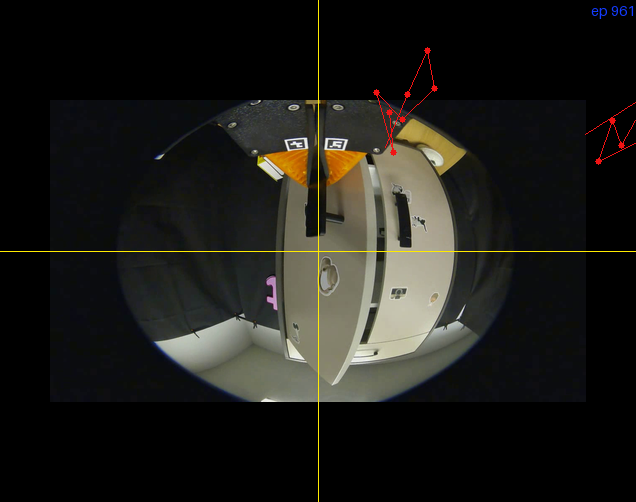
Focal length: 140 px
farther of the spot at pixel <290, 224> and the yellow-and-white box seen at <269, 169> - the yellow-and-white box seen at <269, 169>
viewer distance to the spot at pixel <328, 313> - 0.176 meters
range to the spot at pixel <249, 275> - 0.995 meters
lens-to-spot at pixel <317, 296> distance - 0.201 meters
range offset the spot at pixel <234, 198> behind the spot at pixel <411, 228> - 0.640 meters
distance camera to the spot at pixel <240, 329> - 1.622 meters
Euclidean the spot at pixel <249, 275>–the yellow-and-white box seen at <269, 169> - 0.912 meters
